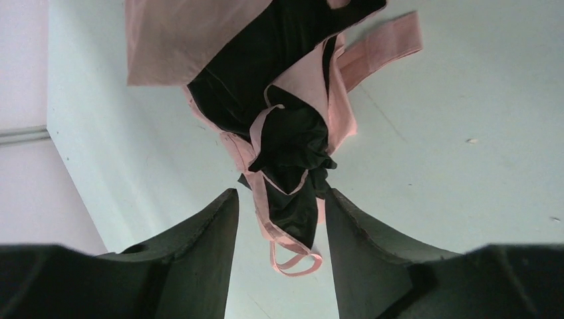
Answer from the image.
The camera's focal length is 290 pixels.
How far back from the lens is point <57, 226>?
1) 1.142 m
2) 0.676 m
2
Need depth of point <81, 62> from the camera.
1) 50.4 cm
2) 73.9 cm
1
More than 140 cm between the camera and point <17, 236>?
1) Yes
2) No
2
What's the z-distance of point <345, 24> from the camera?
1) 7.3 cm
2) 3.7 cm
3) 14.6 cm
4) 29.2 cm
3
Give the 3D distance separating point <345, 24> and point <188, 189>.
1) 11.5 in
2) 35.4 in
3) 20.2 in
1
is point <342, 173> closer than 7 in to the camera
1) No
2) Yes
1
